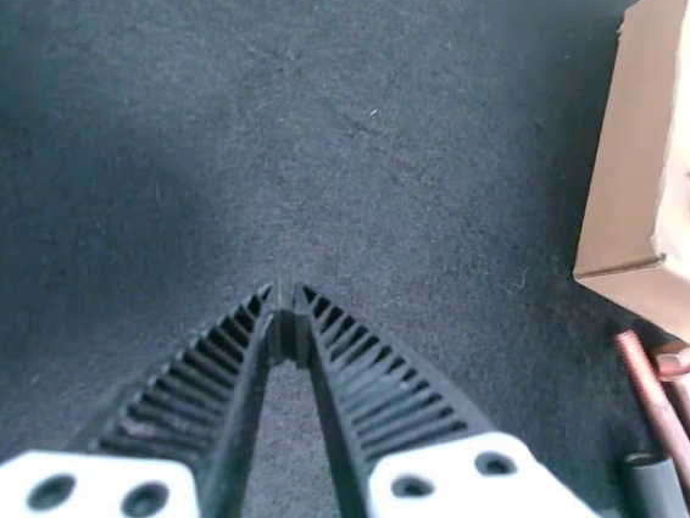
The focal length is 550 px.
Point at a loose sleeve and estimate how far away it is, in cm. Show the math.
Location: (655, 488)
Endpoints: (629, 492), (679, 481)
Size in the image = sqrt((679 - 629)**2 + (492 - 481)**2) = 51 px
True size ~ 1.6 cm
Depth = focal length * true size / size in the image = 550 * 1.6 / 51 = 17.3 cm
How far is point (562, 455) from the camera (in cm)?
18.7
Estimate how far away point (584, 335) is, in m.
0.205
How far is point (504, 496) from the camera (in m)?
0.072
